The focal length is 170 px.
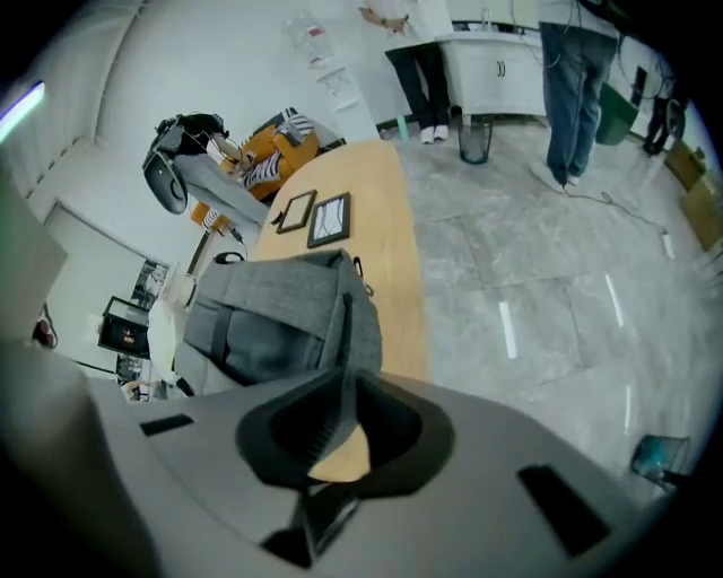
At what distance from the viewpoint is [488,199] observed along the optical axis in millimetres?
673

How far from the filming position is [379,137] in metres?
1.170

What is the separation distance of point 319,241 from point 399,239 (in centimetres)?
17.7

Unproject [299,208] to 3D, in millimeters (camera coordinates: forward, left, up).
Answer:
(464, 159, 237)

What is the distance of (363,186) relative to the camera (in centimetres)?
39.8

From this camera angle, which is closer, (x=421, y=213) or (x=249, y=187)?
(x=421, y=213)

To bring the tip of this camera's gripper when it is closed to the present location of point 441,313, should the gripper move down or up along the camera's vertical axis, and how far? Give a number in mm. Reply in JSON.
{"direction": "down", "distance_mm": 44}

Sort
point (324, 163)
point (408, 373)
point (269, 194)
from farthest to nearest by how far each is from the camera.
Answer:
point (269, 194)
point (324, 163)
point (408, 373)

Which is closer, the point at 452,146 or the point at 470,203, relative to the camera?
the point at 470,203

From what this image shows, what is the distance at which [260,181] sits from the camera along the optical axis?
1209mm

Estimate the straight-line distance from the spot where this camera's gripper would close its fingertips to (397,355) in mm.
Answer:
155

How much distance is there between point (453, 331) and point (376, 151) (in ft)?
2.209

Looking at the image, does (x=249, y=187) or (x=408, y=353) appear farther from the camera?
(x=249, y=187)

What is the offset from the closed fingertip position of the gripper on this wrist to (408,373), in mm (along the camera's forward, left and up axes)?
(116, -85, -68)

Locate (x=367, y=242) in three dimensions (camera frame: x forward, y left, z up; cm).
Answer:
(32.8, -2.8, 9.1)

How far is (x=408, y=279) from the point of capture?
0.270m

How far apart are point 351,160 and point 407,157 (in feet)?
2.819

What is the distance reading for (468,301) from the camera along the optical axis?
581mm

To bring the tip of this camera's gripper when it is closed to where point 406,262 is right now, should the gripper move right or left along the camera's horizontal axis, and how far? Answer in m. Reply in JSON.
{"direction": "right", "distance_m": 0.097}

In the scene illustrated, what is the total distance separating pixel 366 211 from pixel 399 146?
128.5cm

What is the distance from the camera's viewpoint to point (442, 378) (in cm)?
53.3

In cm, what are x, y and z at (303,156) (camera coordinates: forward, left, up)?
(114.3, 40.5, 106.9)

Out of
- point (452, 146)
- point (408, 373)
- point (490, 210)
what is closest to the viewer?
point (408, 373)

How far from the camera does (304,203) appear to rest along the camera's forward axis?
0.463 metres

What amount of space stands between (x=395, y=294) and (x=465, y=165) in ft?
3.679

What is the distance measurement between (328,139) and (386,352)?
6.614 ft

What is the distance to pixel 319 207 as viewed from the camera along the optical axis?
0.423m
